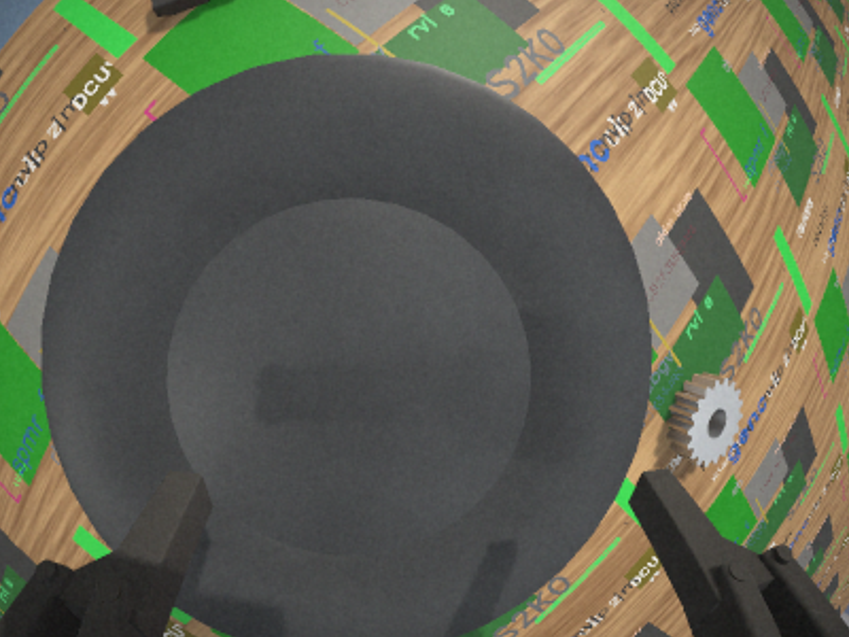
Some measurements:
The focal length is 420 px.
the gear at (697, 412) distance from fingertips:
12.0 centimeters
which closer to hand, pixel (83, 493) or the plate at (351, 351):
the plate at (351, 351)
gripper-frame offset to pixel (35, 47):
15.0 centimeters left, then 13.3 centimeters up, then 7.6 centimeters forward
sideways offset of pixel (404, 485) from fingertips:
0.4 centimeters left
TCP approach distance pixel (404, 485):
3.7 centimeters
